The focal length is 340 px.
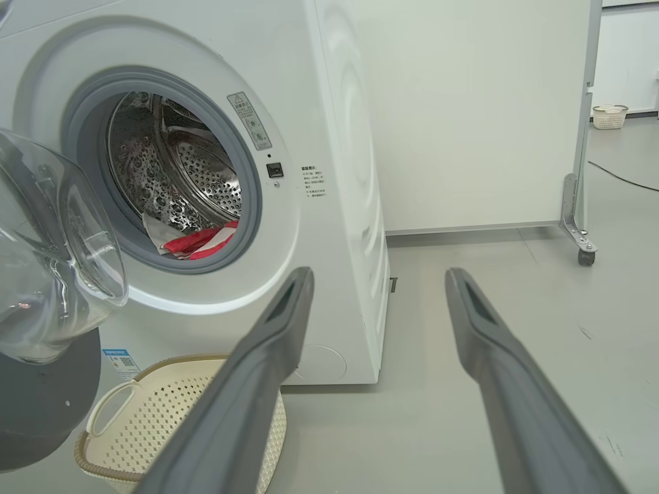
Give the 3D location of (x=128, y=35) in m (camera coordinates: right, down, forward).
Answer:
(-0.255, -0.270, 0.472)

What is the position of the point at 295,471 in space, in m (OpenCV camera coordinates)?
(-0.060, 0.384, 0.561)

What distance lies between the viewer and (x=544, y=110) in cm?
90.9

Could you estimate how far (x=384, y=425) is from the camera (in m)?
0.605

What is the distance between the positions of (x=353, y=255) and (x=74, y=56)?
474 mm

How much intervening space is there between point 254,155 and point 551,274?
2.933ft

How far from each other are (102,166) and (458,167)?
2.920ft

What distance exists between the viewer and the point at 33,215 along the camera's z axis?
396 millimetres

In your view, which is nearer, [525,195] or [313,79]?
[313,79]

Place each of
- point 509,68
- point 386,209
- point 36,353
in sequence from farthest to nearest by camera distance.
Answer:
point 386,209 → point 509,68 → point 36,353

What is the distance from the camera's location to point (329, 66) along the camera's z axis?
0.461m

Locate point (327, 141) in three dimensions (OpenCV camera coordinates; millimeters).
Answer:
(-2, -140, 465)

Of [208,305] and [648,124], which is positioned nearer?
[208,305]

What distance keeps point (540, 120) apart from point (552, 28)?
0.219 meters

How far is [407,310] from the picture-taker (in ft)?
2.984

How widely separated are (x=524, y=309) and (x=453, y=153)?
19.71 inches

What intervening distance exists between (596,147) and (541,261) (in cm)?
158.0

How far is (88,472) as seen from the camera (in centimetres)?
45.5

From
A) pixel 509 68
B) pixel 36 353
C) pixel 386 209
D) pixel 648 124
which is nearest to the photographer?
pixel 36 353

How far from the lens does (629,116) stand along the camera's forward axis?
97.70 inches

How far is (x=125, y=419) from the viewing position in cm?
58.9

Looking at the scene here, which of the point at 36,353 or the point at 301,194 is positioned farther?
the point at 301,194

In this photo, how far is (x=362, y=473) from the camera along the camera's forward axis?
0.535m
